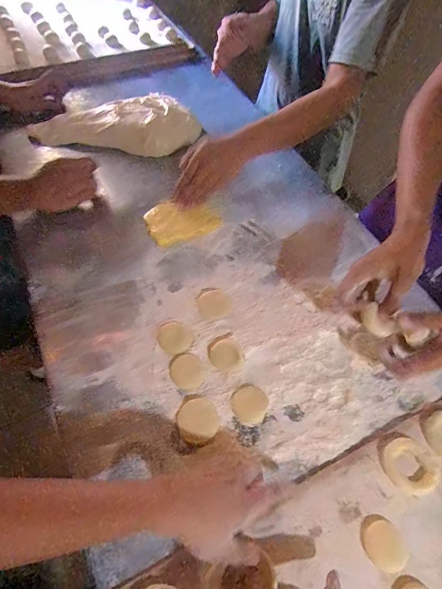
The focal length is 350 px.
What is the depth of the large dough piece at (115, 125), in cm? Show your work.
Endpoints: (42, 145), (194, 116)
True size ≈ 36.1 cm
Size in pixels = √((194 − 42)² + (145 − 116)²) = 155 px
Depth = focal length × true size ÷ size in pixels = 350 × 36.1 ÷ 155 = 81.5 cm
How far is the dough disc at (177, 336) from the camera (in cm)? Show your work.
Endpoints: (156, 338), (194, 338)
True size ≈ 6.0 cm
Size in pixels = 194 − 156 = 38 px
Depth = focal length × true size ÷ size in pixels = 350 × 6.0 ÷ 38 = 55.3 cm
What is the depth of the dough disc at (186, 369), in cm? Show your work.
Endpoints: (186, 352), (186, 391)
True size ≈ 5.8 cm
Size in pixels = 391 − 352 = 39 px
Depth = focal length × true size ÷ size in pixels = 350 × 5.8 ÷ 39 = 52.1 cm
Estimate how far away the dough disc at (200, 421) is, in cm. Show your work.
Endpoints: (198, 396), (198, 445)
True size ≈ 7.0 cm
Size in pixels = 445 − 396 = 49 px
Depth = focal length × true size ÷ size in pixels = 350 × 7.0 ÷ 49 = 50.0 cm
